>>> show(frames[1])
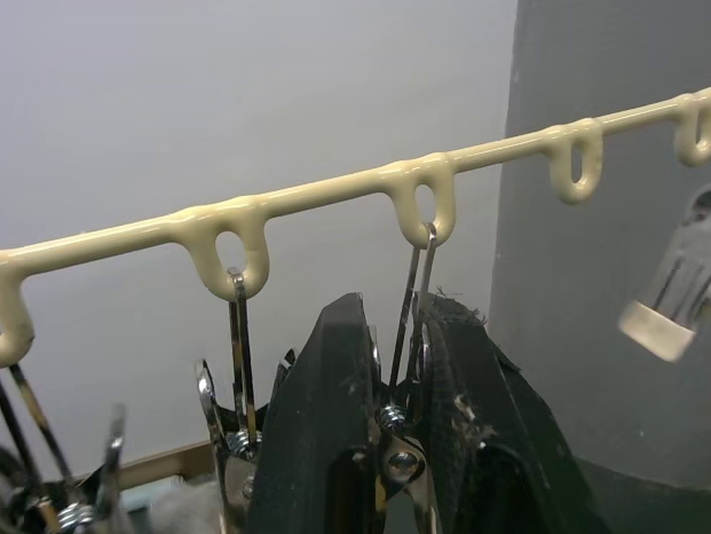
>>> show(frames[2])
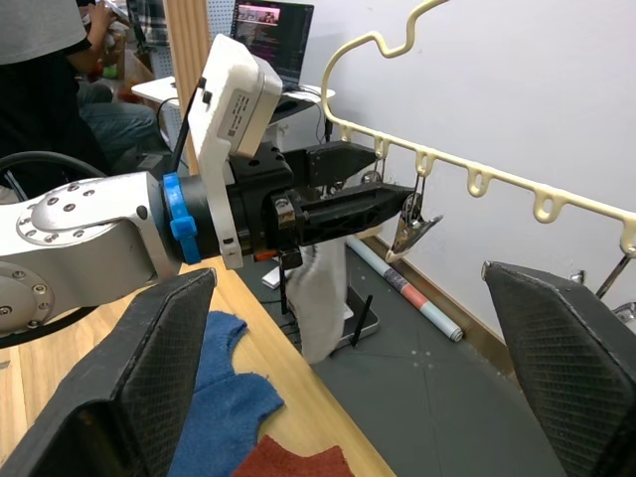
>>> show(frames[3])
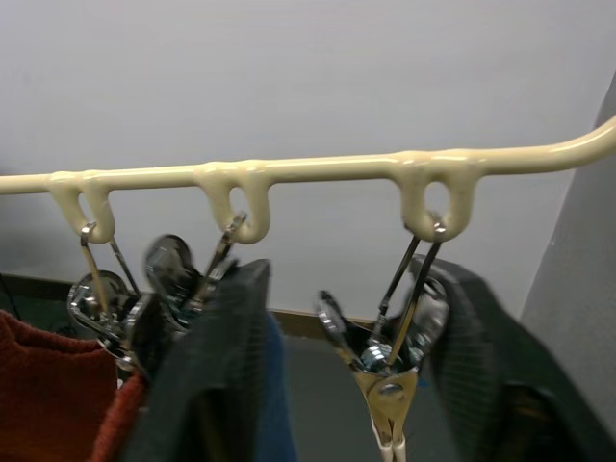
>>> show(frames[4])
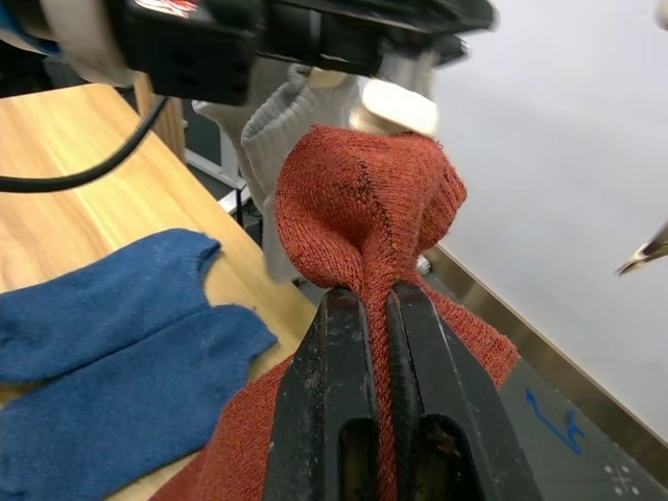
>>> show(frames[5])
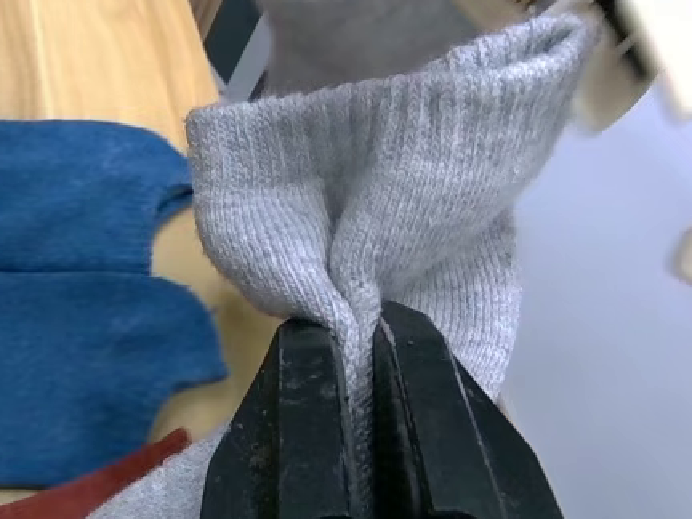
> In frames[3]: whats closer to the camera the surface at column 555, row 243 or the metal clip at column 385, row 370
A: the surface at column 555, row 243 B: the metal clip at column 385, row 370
B: the metal clip at column 385, row 370
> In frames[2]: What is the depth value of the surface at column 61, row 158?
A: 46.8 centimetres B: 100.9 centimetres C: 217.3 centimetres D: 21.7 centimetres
D: 21.7 centimetres
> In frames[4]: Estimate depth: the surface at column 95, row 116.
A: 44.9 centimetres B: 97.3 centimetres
A: 44.9 centimetres
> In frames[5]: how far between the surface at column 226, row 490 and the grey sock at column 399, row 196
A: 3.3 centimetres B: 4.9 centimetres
B: 4.9 centimetres
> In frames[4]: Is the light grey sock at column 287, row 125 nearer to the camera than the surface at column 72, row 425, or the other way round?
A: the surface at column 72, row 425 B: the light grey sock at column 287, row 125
B: the light grey sock at column 287, row 125
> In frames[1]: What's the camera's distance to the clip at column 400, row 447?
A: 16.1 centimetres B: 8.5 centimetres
B: 8.5 centimetres
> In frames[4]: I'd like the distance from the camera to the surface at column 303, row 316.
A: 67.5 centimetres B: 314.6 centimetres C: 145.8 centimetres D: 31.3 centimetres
D: 31.3 centimetres
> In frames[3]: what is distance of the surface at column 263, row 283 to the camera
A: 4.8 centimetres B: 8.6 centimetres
B: 8.6 centimetres
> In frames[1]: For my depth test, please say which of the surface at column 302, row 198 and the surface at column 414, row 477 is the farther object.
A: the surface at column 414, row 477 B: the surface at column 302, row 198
B: the surface at column 302, row 198
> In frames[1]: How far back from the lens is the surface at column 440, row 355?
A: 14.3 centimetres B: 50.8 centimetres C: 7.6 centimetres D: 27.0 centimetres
C: 7.6 centimetres
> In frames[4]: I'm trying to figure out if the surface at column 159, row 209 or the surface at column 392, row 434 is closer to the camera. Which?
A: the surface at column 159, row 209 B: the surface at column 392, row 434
B: the surface at column 392, row 434
